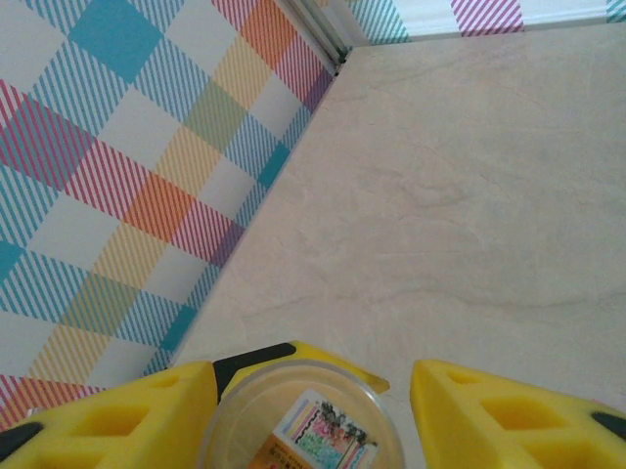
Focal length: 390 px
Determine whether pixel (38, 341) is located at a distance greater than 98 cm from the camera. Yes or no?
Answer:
No.
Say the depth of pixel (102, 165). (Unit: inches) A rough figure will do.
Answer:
Approximately 21 in.
